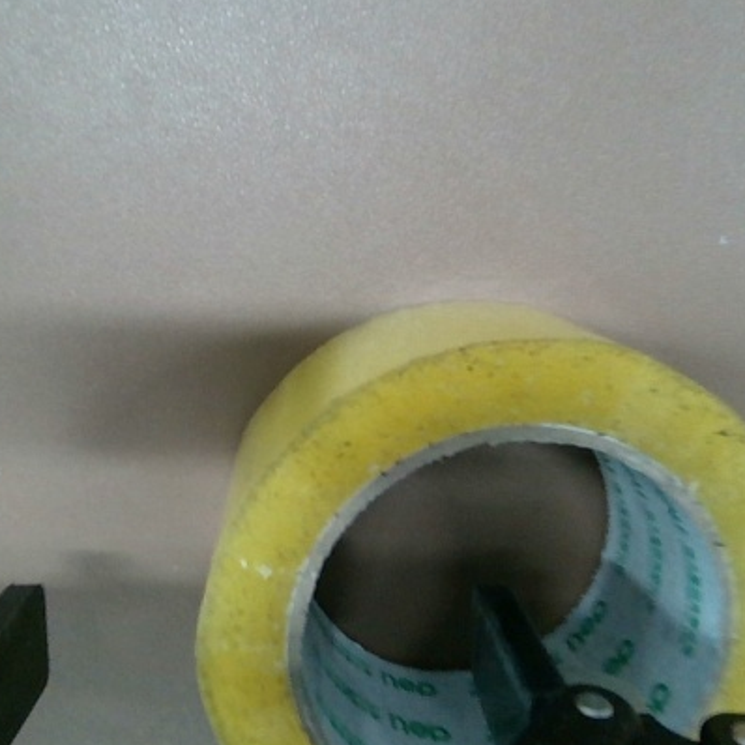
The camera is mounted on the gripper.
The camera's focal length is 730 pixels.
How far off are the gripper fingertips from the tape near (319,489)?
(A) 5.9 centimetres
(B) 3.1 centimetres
A
